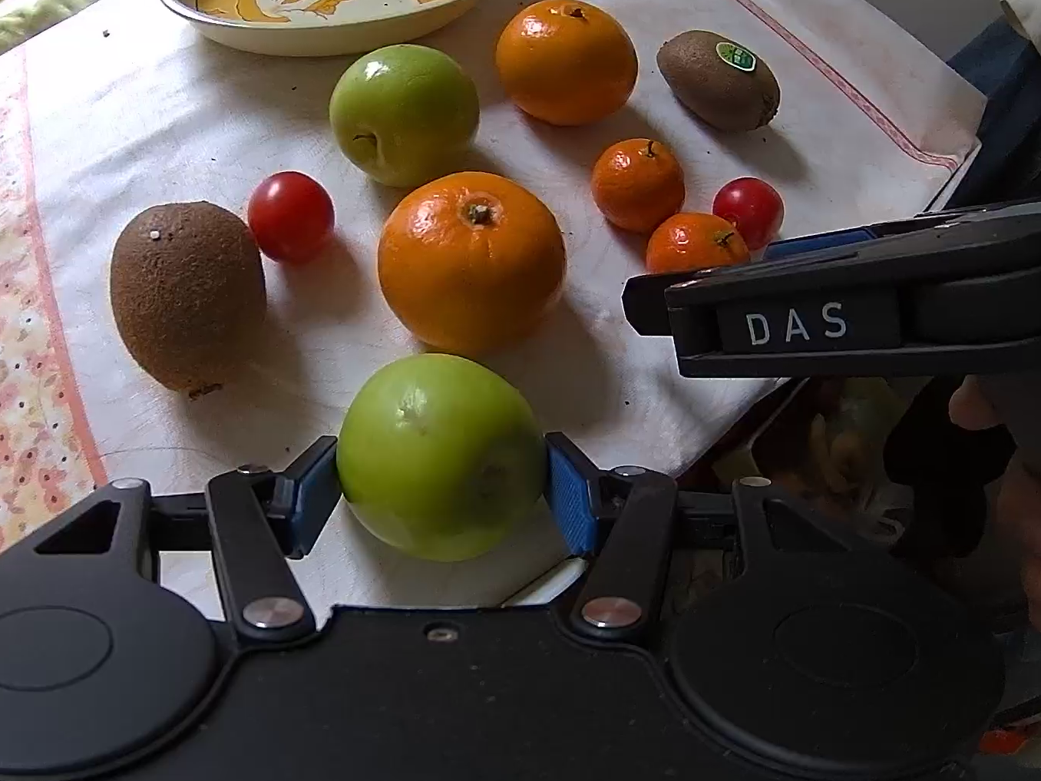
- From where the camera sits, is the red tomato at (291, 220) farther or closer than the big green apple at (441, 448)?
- farther
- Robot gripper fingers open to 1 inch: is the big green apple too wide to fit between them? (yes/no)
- yes
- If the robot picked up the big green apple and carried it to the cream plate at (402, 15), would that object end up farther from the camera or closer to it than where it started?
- farther
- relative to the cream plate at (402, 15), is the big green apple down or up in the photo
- down
